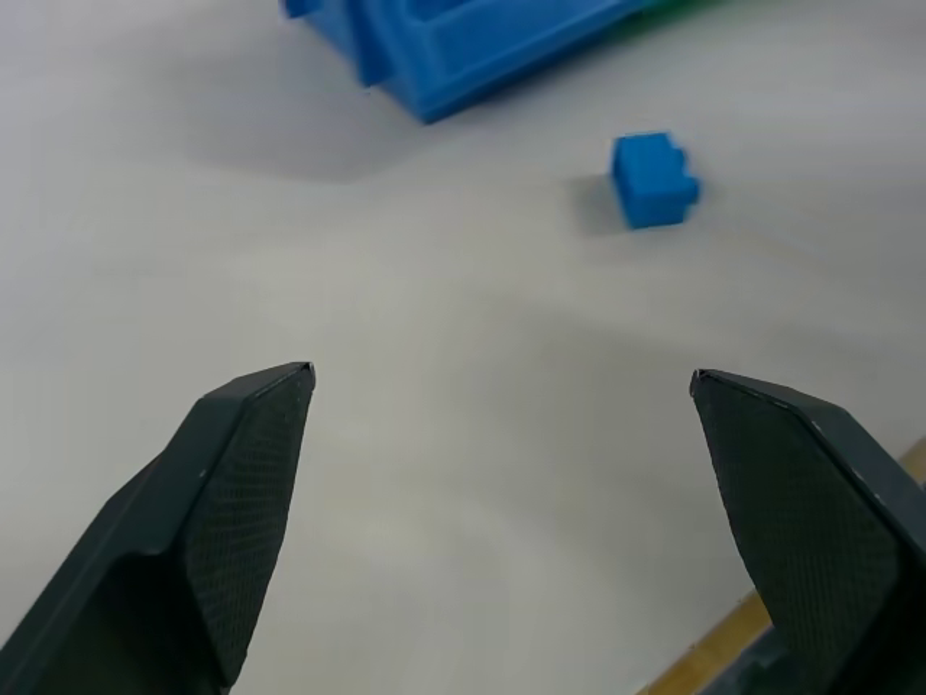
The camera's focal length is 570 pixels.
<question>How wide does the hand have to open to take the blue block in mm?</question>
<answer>24 mm.</answer>
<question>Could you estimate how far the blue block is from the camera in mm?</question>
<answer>189 mm.</answer>
